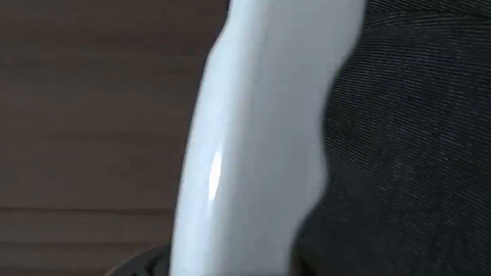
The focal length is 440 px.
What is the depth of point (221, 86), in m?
0.083
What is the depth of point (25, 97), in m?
1.068
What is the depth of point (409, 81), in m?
0.192
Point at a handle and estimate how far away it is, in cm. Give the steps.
Pixel: (261, 104)
Endpoints: (181, 179), (311, 208)
Size in pixels = sqrt((311 - 181)^2 + (208 - 179)^2) = 133 px
True size ≈ 2.6 cm
Depth = focal length * true size / size in pixels = 440 * 2.6 / 133 = 8.6 cm
